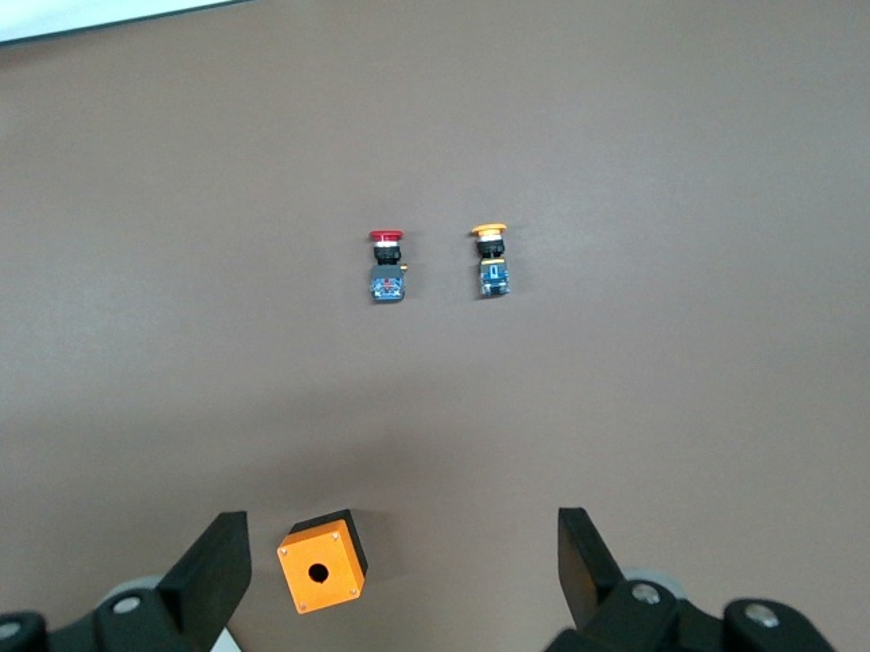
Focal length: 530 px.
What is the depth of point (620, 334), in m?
0.60
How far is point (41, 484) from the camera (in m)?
0.63
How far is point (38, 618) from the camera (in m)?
0.10
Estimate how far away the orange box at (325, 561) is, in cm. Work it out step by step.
Real span: about 8.5 cm
Endpoints: (284, 575), (360, 550)
Span in pixels = sqrt((360 - 284)^2 + (575 - 550)^2) = 80 px
Depth = focal length * real span / span in pixels = 530 * 8.5 / 80 = 56.3 cm
